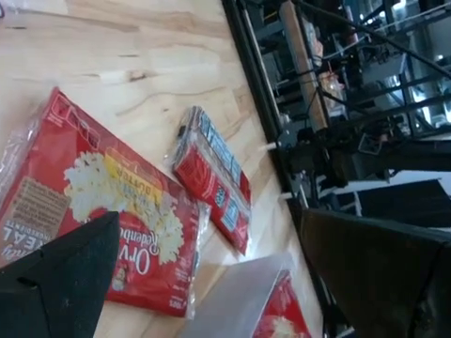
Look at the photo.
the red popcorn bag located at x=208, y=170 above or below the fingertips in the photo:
above
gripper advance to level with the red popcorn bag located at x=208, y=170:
22.1 centimetres
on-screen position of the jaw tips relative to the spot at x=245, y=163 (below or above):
below
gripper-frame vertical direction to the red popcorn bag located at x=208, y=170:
down
